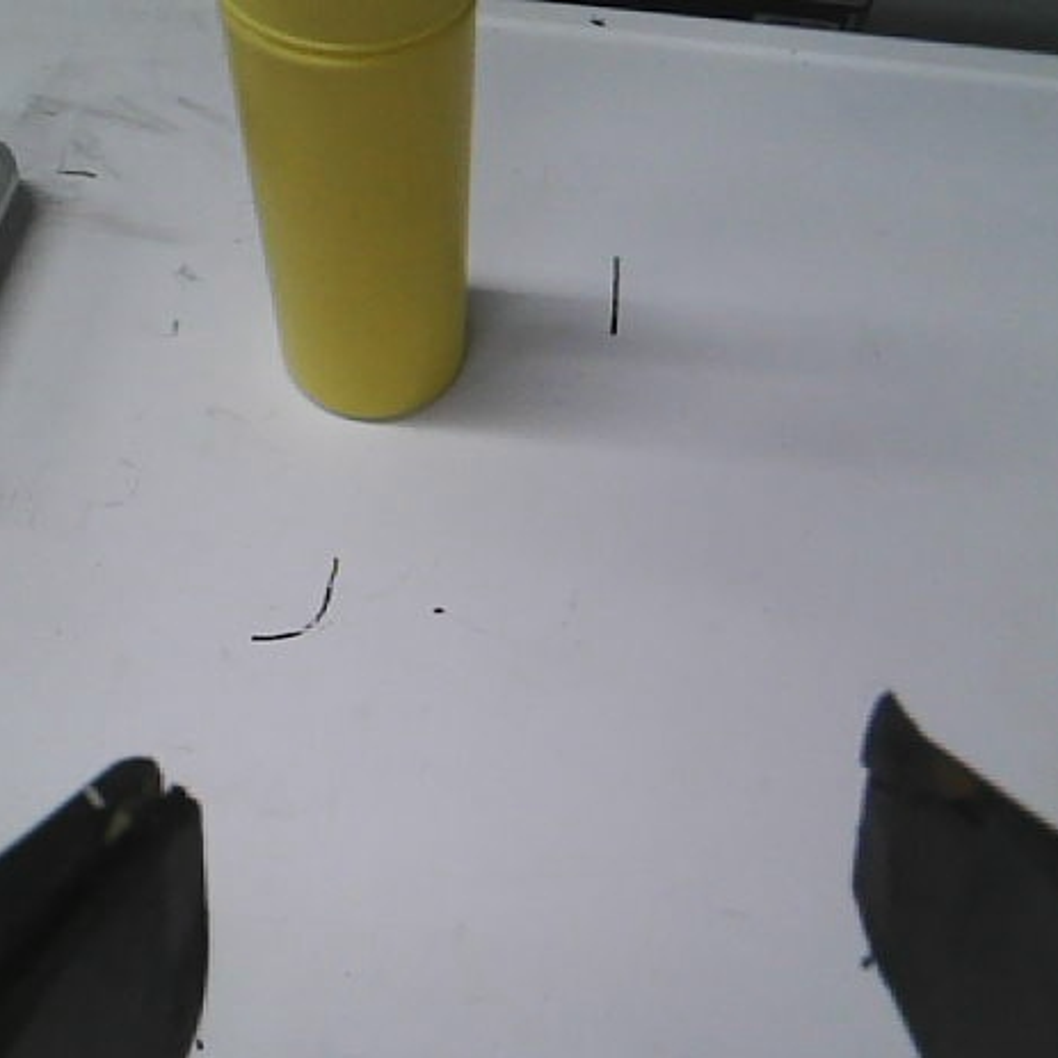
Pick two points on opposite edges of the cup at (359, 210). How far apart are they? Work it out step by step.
Physical size ≈ 5.9 cm
Edge pixels: (259, 210), (467, 210)
Apparent size = 467 − 259 = 208 px
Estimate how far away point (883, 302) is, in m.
0.425
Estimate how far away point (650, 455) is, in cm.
38.3
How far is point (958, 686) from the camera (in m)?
0.344
